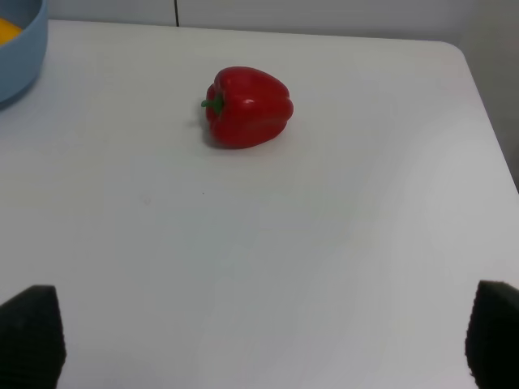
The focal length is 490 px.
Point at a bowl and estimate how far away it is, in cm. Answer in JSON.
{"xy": [20, 57], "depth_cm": 49.8}
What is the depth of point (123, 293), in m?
0.419
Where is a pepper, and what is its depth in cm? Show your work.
Pixel: (247, 108)
Edge pixels: (205, 116), (288, 93)
Size in the image = sqrt((288 - 205)^2 + (116 - 93)^2) = 86 px
Real size ≈ 9.3 cm
Distance from the camera = focal length * real size / size in the image = 490 * 9.3 / 86 = 53.0 cm
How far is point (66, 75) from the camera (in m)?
0.604
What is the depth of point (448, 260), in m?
0.454
